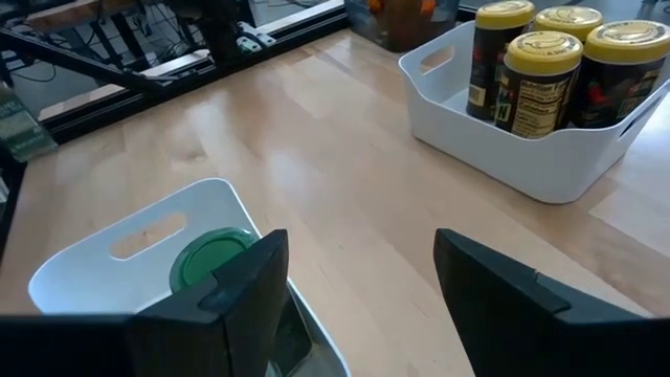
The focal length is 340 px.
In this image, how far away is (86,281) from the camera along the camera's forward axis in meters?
0.24

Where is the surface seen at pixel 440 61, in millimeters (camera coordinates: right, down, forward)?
(142, -172, 459)

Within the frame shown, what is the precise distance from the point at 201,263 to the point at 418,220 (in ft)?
0.62

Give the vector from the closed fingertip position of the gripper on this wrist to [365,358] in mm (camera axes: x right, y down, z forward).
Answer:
(9, 93, 112)

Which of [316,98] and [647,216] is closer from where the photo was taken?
[647,216]

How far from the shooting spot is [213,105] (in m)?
0.53

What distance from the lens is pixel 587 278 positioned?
232 mm

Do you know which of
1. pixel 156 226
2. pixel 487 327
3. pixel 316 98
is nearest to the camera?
pixel 487 327

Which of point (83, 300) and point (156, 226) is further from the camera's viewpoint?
point (156, 226)

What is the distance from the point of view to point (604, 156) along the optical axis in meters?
0.25

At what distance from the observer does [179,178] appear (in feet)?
1.32

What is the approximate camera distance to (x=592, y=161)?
24.3 cm

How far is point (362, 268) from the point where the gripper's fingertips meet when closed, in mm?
168

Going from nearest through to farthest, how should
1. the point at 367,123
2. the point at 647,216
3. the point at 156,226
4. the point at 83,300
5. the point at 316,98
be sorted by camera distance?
1. the point at 83,300
2. the point at 647,216
3. the point at 156,226
4. the point at 367,123
5. the point at 316,98

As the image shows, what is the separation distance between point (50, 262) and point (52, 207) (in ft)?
0.80

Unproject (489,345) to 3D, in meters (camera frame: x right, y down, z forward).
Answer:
(0.036, 0.036, 0.078)

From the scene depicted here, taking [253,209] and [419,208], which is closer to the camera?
[419,208]

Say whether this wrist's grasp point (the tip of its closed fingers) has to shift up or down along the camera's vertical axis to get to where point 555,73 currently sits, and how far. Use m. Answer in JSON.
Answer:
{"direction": "up", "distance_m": 0.100}

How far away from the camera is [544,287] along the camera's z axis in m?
0.07

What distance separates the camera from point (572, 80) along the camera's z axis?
252 millimetres

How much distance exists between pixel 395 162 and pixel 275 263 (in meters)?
0.28

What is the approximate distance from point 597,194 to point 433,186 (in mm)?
131

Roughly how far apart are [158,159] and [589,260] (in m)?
0.47

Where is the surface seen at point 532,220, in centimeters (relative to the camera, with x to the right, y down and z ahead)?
(16.0, 2.6, 27.4)

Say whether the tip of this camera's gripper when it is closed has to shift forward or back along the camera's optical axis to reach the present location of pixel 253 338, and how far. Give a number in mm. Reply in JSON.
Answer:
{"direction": "back", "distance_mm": 41}

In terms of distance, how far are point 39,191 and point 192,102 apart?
238 millimetres

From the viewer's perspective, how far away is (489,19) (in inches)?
11.93
